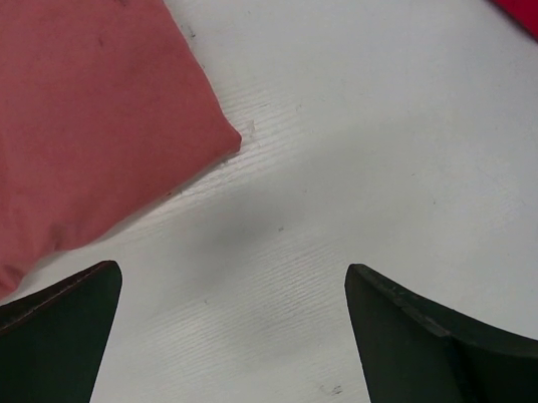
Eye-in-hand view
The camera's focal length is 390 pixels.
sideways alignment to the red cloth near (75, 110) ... 91 millimetres to the left.
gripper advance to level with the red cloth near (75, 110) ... 107 millimetres.
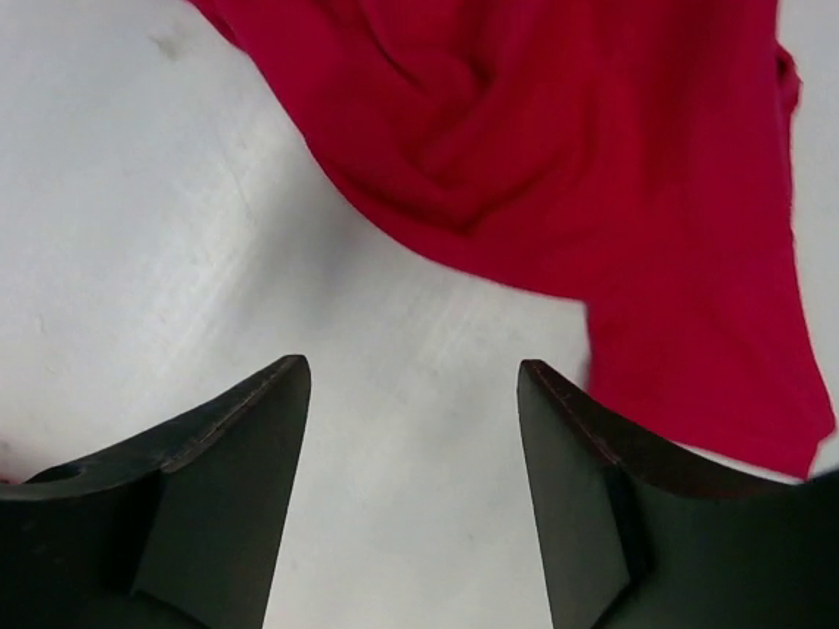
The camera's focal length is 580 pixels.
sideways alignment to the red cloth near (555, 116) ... 59 millimetres to the right.
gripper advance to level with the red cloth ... 149 millimetres.
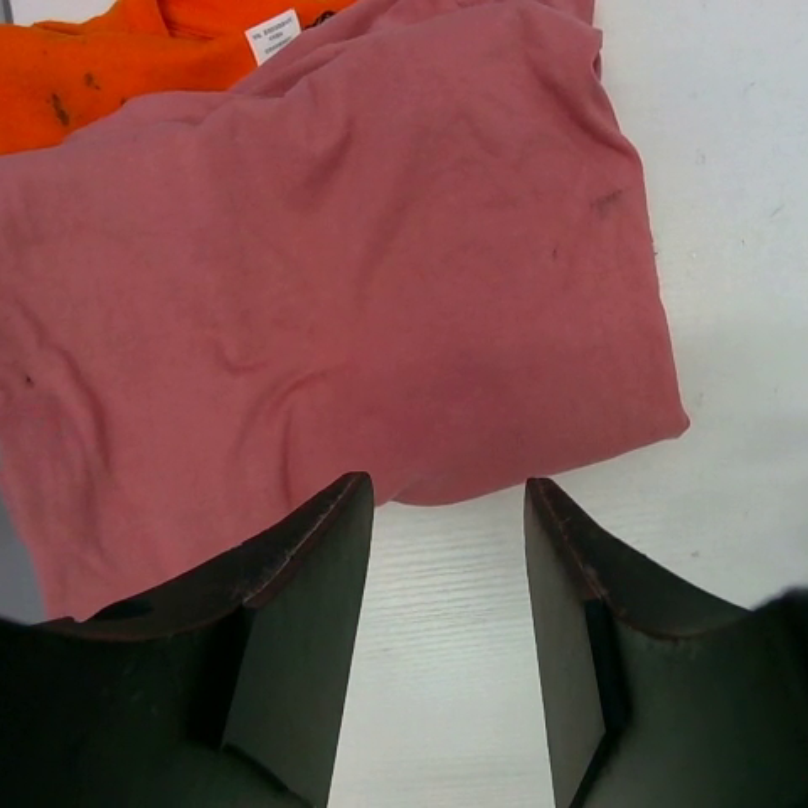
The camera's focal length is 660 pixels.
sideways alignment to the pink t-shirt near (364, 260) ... 40 millimetres to the left.
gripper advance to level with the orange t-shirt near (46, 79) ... 204 millimetres.
